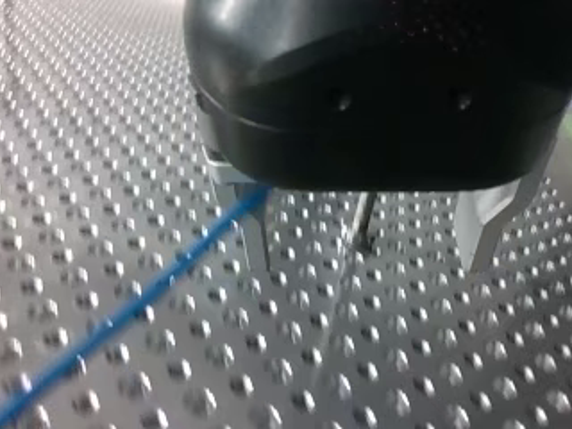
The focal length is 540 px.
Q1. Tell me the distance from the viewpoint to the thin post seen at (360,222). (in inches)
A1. 10.2 inches

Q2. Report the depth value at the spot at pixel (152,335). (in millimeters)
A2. 184 millimeters

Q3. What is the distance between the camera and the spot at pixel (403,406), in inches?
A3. 6.8 inches

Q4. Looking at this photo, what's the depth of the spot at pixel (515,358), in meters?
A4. 0.204 meters

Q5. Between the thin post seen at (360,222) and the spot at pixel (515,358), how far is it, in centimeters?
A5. 9.2 centimeters

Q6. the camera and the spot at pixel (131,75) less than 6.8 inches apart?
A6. No

